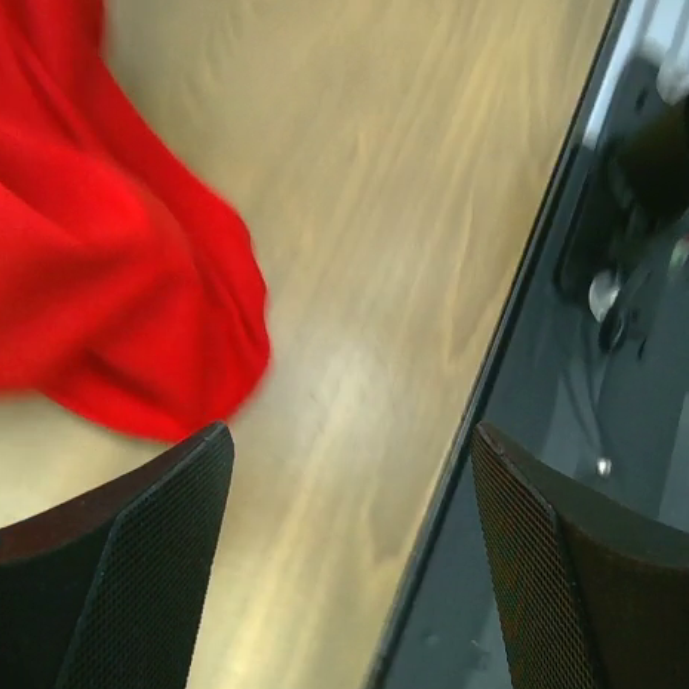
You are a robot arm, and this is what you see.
Q1. Does the red cloth @ (70, 267) appear on the left or right relative to the tool tip?
A1. left

Q2. How much approach distance remains between the fingertips and the red cloth @ (70, 267) (cm)?
A2. ~6.4 centimetres

